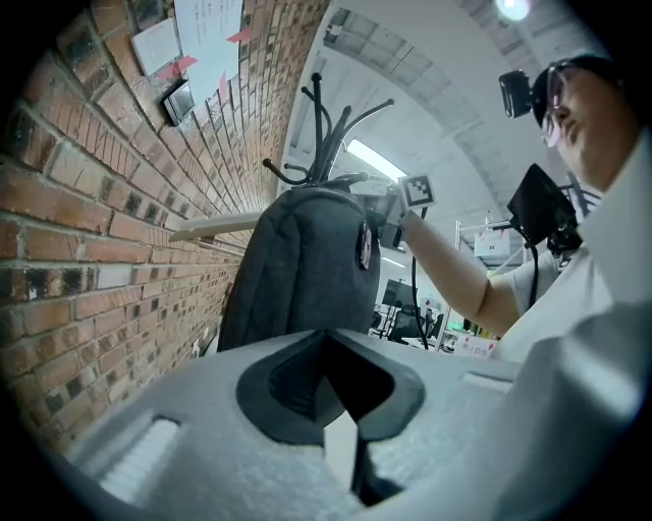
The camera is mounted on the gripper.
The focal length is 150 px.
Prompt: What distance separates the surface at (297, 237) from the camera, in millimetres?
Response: 159 millimetres

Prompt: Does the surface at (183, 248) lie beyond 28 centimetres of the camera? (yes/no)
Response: yes

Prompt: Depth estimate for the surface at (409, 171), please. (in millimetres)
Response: 1859 millimetres

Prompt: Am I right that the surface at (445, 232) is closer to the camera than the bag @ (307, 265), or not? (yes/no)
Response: no

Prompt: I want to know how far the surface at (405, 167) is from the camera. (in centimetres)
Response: 181.0 centimetres

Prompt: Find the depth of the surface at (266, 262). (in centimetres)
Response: 14.7 centimetres

